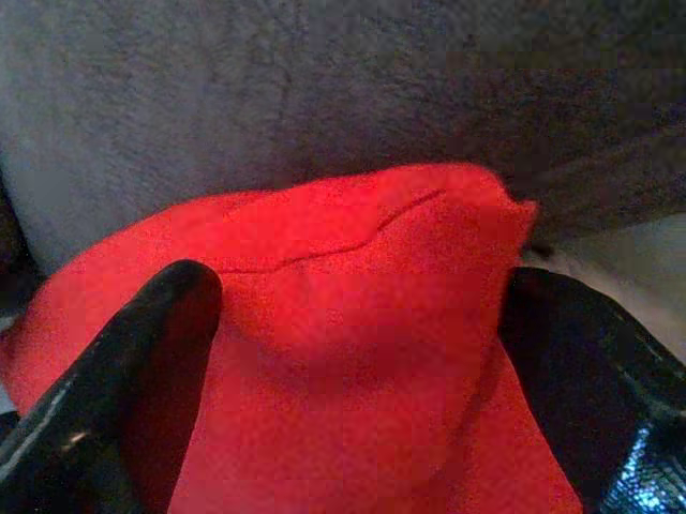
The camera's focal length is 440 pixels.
Prompt: depth check: pixel <656, 105> vs pixel <233, 129>, which is farther
Response: pixel <233, 129>

Prompt: depth check: pixel <143, 243> vs pixel <138, 354>, which is farther
Response: pixel <143, 243>

Prompt: What's the distance from my viewpoint to pixel <452, 23>?
Response: about 80 mm

Prompt: Pixel <460, 21>: more than 200 mm from the lens or not? True or false?
Response: false

Prompt: distance camera pixel <536, 67>
Response: about 81 mm

Prompt: How far is pixel <138, 354> to pixel <460, 21>?
Response: about 80 mm

